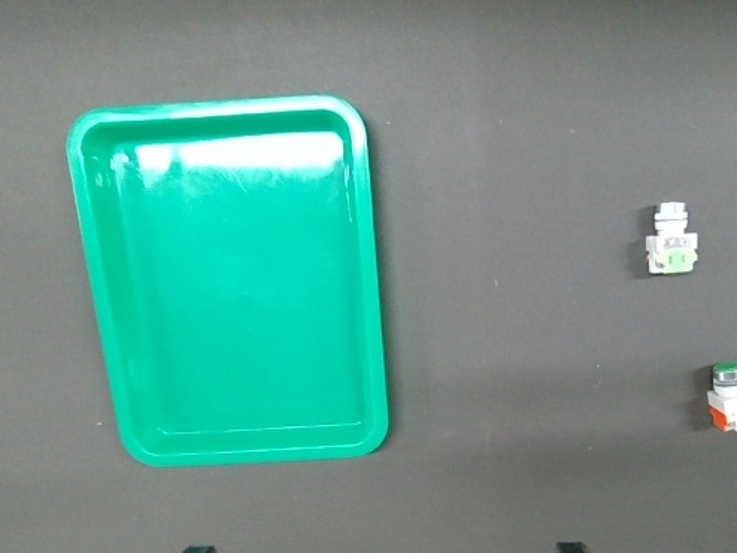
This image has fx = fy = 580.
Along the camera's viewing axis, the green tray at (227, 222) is 54.4 cm out.
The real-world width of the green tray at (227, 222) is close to 26.6 cm.
